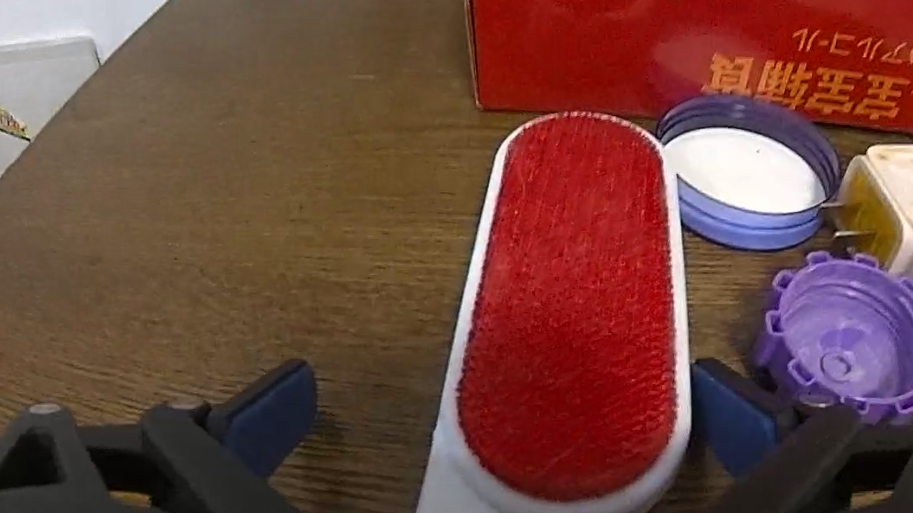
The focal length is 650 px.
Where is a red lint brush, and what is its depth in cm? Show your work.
Position in the image: (576, 306)
Edges: (459, 310), (688, 345)
Size in pixels = √((688 - 459)² + (345 - 310)²) = 232 px
Actual size ≈ 5.4 cm
Distance from the camera = focal length · actual size / size in pixels = 650 · 5.4 / 232 = 15.1 cm
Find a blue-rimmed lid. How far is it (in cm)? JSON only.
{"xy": [749, 184], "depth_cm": 21.2}
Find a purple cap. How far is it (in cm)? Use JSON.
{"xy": [852, 339], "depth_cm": 15.3}
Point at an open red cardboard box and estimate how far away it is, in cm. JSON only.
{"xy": [766, 36], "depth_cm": 21.2}
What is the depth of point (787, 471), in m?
0.075
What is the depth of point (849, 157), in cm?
22.9
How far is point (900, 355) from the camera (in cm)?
15.0
